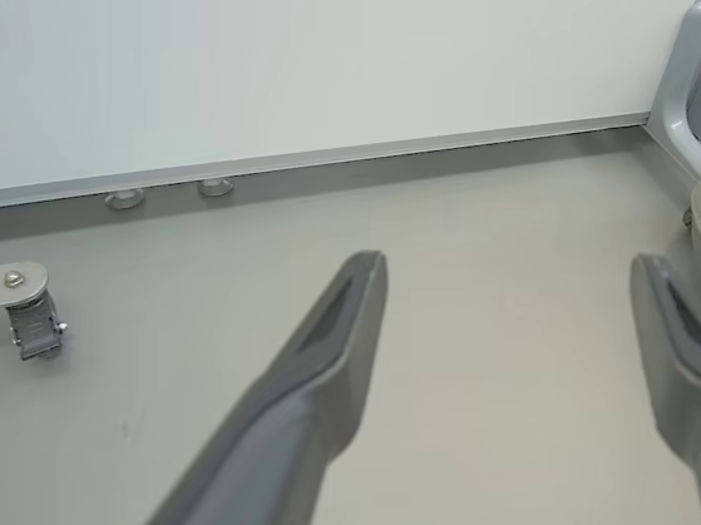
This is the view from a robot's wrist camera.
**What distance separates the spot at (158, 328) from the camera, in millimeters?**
Somewhere near 683 mm.

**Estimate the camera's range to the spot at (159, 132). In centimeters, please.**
I'd estimate 69.9 cm.

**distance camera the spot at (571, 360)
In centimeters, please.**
About 62.2 cm from the camera.

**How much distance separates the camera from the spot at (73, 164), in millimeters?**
705 mm.

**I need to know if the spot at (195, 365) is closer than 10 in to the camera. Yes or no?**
No

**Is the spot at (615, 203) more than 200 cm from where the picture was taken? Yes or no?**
No

